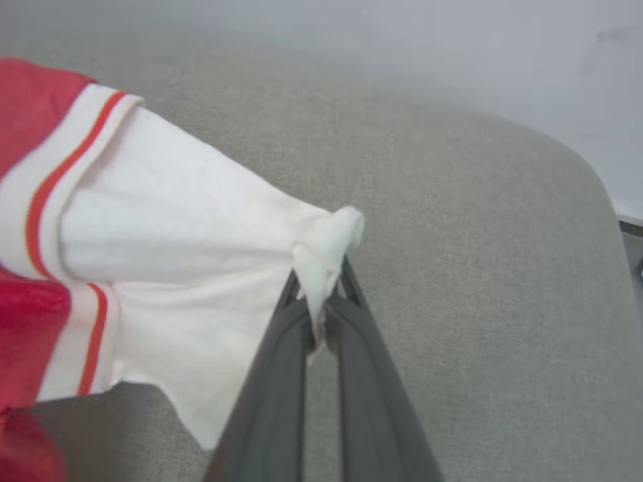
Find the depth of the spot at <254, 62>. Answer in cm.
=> That's 26.8 cm.
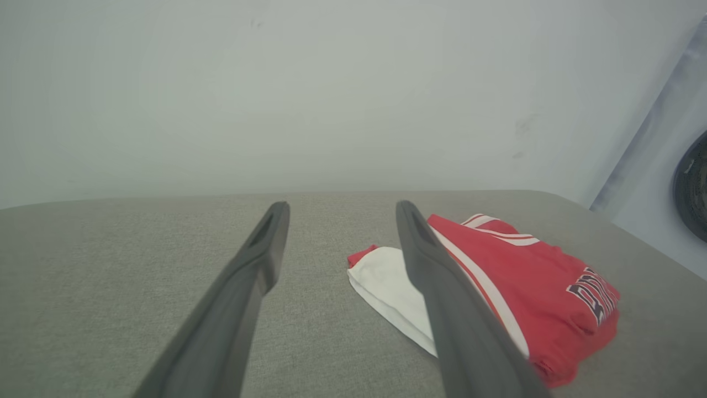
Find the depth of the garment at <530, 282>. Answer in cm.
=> That's 25.3 cm.
